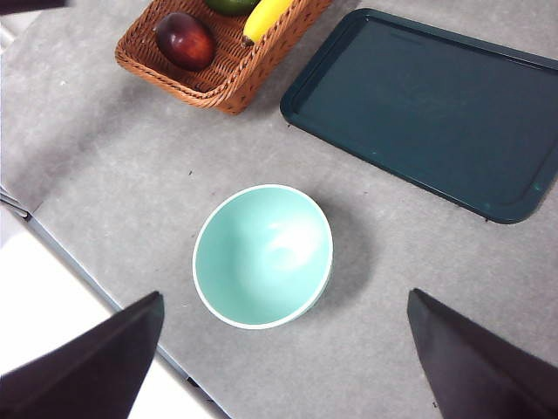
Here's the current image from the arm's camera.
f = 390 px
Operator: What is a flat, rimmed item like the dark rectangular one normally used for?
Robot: Carrying or serving food and dishes
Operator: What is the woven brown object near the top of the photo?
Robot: It is a wicker-style basket with fruit in it.
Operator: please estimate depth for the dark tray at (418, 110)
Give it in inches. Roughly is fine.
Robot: 15 inches from the camera.
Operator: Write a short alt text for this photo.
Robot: A robot gripper's view of a grey surface with a pale teal bowl, a dark tray and a basket of fruit.
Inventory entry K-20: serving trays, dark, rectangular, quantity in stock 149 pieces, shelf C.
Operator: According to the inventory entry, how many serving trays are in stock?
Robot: 149 pieces
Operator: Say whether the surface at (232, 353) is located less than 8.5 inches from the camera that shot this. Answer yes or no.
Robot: no
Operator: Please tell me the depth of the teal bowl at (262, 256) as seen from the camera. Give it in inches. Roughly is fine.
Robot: About 15 inches.
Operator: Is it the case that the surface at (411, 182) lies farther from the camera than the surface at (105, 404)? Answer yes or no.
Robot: yes
